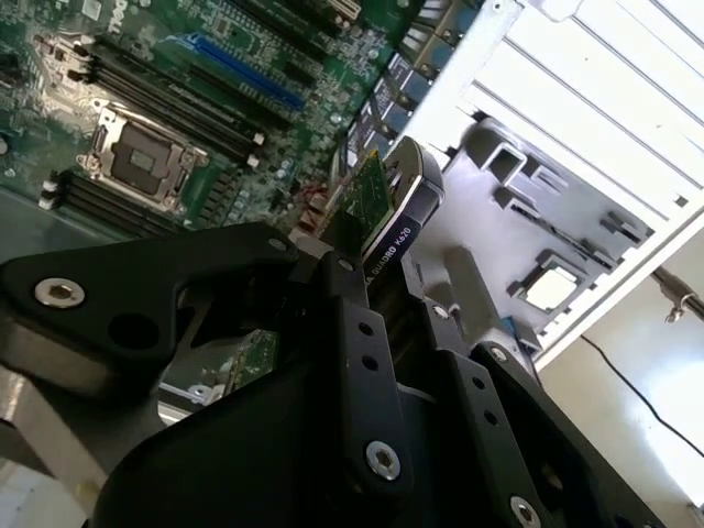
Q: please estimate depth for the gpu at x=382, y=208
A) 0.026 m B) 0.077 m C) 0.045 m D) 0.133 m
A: D
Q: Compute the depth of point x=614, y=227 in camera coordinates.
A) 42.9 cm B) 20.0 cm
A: A
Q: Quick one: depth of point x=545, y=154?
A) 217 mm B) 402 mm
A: B
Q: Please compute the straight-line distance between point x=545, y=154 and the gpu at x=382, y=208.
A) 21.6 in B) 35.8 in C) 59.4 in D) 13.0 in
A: D
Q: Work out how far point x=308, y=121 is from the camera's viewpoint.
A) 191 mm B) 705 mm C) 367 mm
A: C
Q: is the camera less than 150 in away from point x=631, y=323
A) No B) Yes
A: B
